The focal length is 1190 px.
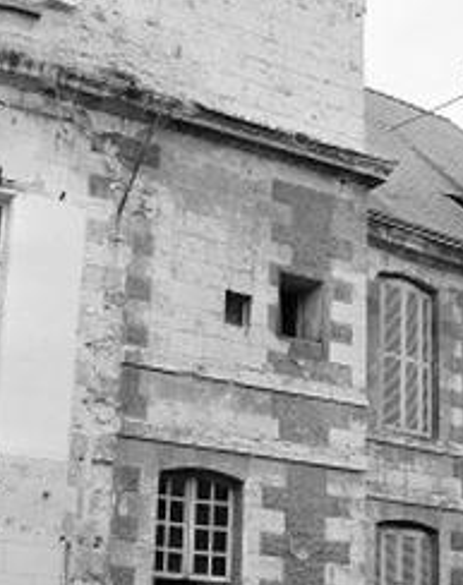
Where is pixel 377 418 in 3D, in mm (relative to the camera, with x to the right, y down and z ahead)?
(1830, 1582, 14920)

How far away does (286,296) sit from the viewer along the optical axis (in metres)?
14.0

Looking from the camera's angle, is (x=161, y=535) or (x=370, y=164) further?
(x=370, y=164)

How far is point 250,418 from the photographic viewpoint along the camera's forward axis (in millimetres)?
12721

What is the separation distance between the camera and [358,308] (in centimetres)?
1401

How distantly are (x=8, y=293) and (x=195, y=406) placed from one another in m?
2.32

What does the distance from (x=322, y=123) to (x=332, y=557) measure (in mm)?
5134

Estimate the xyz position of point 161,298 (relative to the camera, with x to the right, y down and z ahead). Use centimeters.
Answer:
(-73, 7, 1252)

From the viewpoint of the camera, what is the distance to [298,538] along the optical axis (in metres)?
12.7

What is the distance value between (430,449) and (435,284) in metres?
2.32

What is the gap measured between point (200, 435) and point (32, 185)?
3068 mm

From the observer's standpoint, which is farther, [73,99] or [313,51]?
[313,51]

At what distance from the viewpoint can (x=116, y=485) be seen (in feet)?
38.3

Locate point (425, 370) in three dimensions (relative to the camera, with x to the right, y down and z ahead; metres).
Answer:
(2.56, 1.04, 15.78)

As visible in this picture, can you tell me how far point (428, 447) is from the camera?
597 inches

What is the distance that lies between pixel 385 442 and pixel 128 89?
539cm

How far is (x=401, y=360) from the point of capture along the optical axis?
15528 millimetres

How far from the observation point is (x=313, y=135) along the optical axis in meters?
14.2

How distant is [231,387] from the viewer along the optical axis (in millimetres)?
12684

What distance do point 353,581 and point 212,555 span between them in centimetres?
178
